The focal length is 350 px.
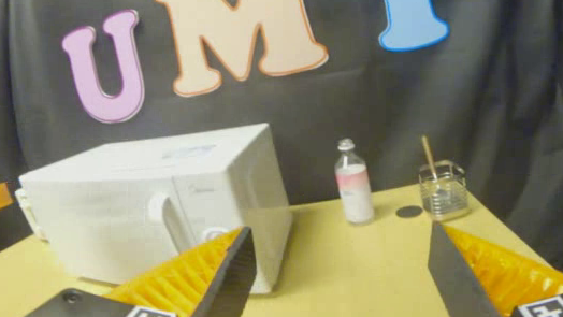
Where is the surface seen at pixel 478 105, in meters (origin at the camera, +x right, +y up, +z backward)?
(0.454, 0.123, -0.705)

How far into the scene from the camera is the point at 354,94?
731 millimetres

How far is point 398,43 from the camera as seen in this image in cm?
67.7

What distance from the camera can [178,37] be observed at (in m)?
0.732

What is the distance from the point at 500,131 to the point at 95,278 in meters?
0.955

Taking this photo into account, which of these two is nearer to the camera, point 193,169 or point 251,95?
point 193,169

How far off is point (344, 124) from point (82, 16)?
77.1 centimetres

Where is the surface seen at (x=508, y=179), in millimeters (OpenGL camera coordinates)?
(592, -95, -788)

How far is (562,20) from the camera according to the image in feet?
1.889

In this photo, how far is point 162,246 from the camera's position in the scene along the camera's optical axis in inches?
19.15

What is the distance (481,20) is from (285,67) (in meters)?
0.461

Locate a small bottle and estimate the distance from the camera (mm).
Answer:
[352,184], 676 mm

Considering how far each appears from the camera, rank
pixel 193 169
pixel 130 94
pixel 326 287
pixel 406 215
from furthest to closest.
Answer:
pixel 130 94, pixel 406 215, pixel 326 287, pixel 193 169

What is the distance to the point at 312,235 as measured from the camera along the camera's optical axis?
27.32 inches

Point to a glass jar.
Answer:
(444, 189)

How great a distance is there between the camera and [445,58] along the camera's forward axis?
26.62 inches

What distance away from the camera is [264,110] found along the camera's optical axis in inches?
30.35

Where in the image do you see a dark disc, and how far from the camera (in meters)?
[408,212], 0.693 meters

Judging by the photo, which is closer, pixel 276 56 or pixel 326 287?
pixel 326 287

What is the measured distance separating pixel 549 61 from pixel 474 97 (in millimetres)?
236

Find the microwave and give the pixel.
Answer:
(152, 204)
